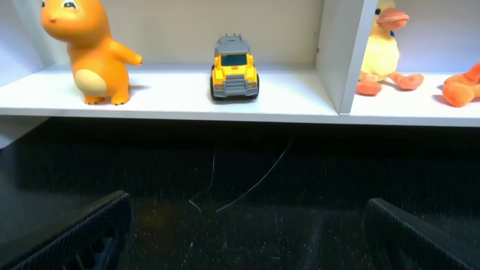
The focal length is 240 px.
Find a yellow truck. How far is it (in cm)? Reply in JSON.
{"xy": [234, 79], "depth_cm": 29.6}
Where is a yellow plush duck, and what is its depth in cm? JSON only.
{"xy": [382, 52], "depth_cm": 32.4}
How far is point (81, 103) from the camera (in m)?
0.335
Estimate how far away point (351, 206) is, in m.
0.283
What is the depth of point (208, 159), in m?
0.369
